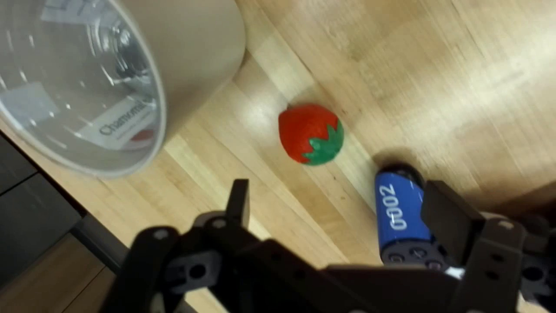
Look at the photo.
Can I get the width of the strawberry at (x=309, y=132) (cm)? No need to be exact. 4
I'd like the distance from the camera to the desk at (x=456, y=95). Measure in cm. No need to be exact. 21
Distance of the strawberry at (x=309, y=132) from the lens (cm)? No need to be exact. 21
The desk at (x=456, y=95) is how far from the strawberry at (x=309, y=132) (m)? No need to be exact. 0.10
